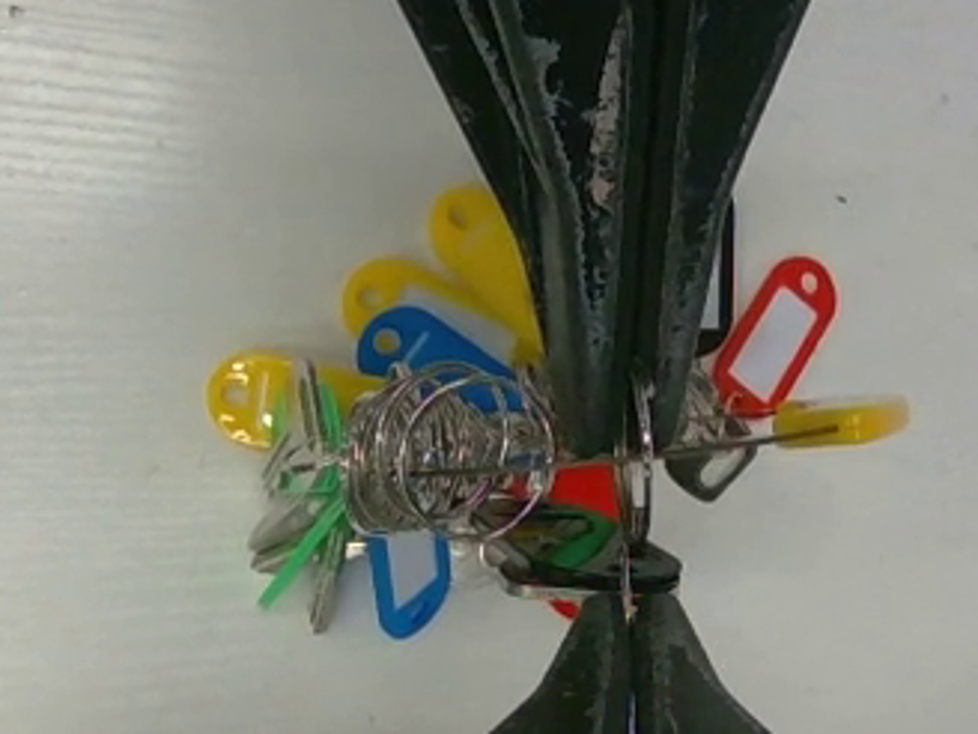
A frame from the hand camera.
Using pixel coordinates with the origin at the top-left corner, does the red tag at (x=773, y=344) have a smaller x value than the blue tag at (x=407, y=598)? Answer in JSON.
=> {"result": "no"}
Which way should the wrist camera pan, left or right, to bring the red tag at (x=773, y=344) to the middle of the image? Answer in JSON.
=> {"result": "right"}
